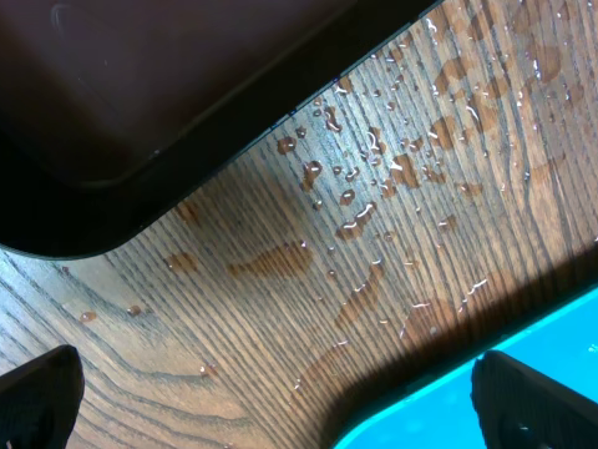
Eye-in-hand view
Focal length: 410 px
Question: Give me the side offset to the dark tray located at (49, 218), measured from the fingertips. Answer in mm.
Answer: Measured sideways from the fingers, the position of the dark tray is 60 millimeters to the left.

Question: How far does the TCP still need to travel forward to reach the level of the dark tray in mm?
Answer: The approach depth from the fingertips to the dark tray is about 26 millimeters.

